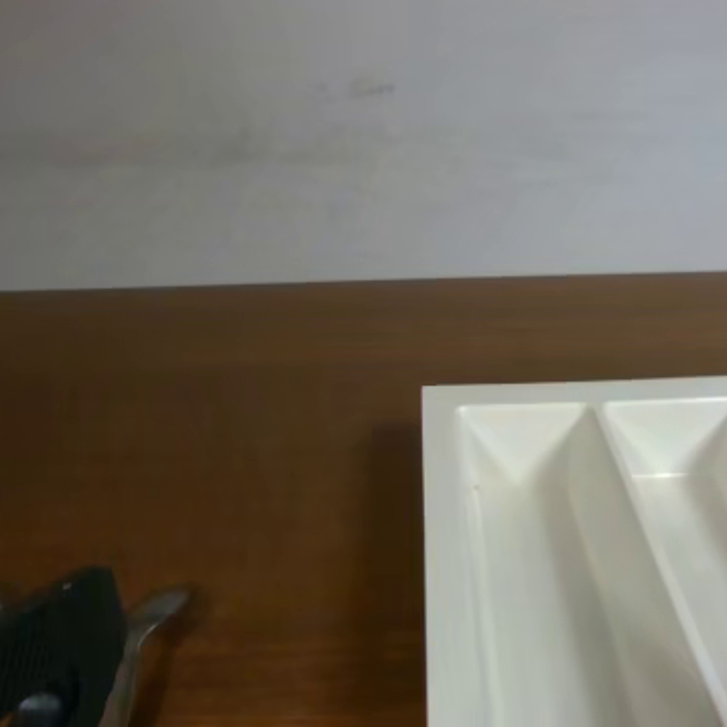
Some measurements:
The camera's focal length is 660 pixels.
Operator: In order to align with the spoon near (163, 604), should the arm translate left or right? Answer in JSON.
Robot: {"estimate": "left"}
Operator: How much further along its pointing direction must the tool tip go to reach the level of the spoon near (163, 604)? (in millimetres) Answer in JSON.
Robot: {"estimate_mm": 147}
